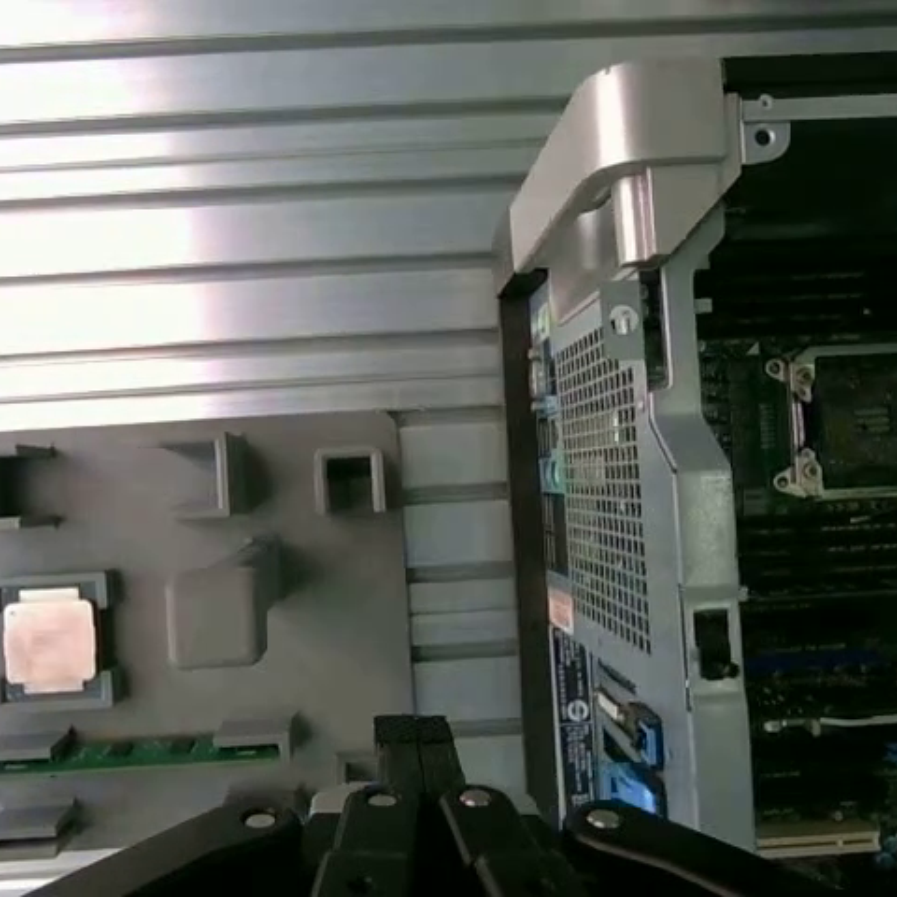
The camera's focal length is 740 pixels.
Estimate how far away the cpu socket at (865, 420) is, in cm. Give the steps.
Actual span ≈ 7.4 cm
Edges: (862, 346), (870, 497)
Span in pixels = √((870 - 862)² + (497 - 346)²) = 151 px
Depth = focal length · actual span / span in pixels = 740 · 7.4 / 151 = 36.3 cm
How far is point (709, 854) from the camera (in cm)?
9.7
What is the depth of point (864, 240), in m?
0.362
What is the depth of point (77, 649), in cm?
34.9
